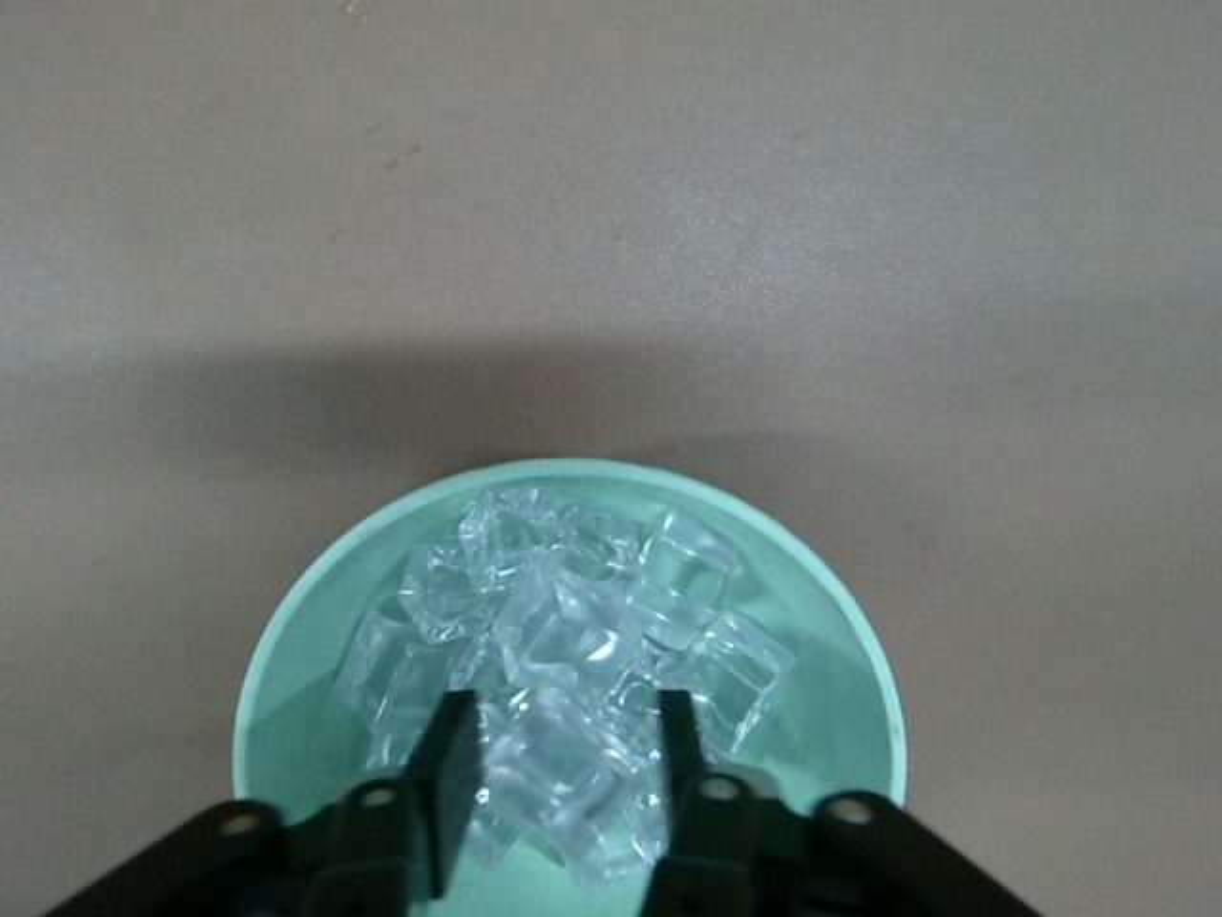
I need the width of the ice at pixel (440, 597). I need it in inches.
0.7 inches
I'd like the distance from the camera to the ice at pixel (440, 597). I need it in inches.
6.7 inches
